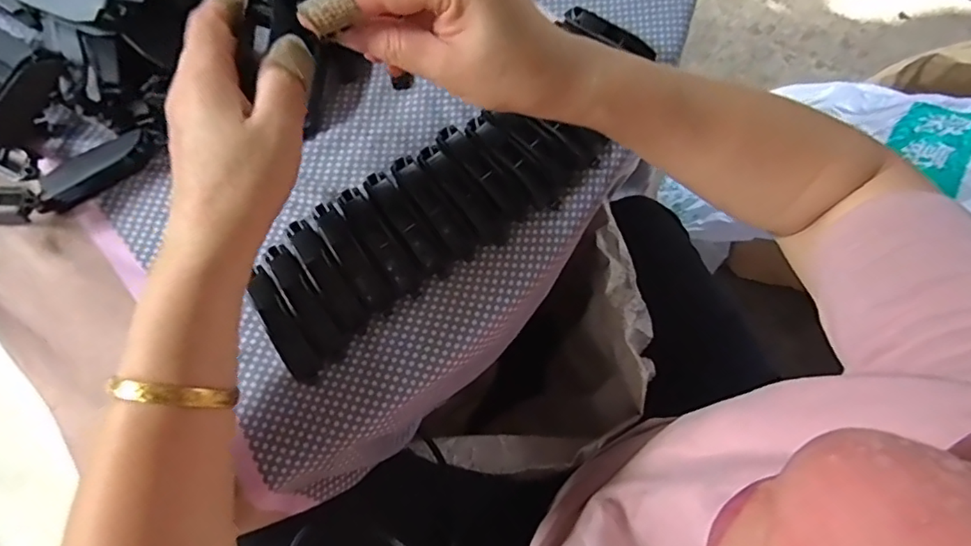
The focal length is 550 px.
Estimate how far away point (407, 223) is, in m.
0.321
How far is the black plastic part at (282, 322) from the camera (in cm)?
31.2
